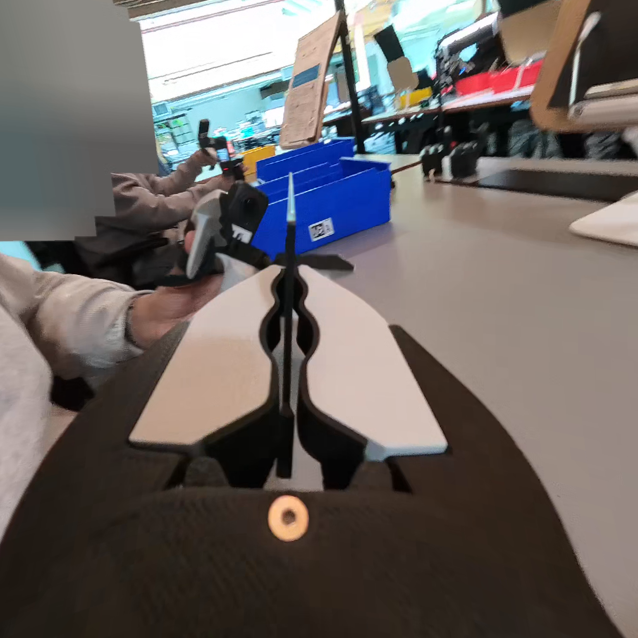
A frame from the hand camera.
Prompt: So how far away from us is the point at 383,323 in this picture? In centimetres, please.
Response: Depth: 10.0 cm.

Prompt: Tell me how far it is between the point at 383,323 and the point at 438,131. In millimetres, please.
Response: My estimate is 2375 mm.

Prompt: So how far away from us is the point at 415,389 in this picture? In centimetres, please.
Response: Its depth is about 8.1 cm.

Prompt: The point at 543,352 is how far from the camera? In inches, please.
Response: 11.2 in from the camera.

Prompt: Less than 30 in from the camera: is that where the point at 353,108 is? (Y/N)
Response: N

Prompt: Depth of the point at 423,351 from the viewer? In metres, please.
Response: I'd say 0.092 m.

